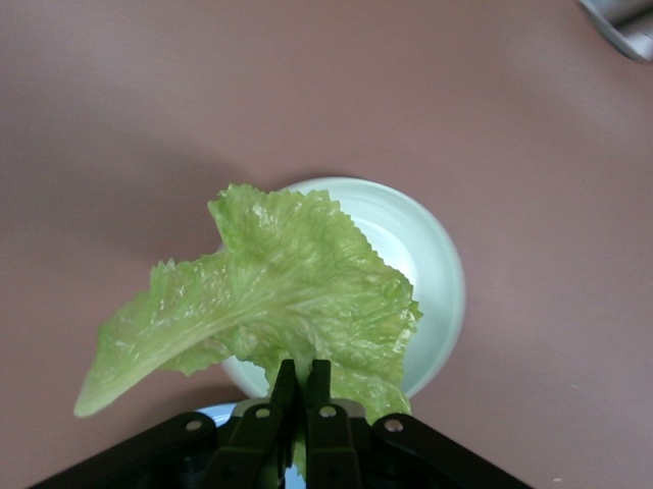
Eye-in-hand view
the leaf located at x=274, y=301 camera distance:
15 cm
the plate located at x=423, y=254 distance from lens:
33 cm
pixel x=556, y=15 depth (from camera):
33 cm
pixel x=411, y=372 camera range:
33 cm
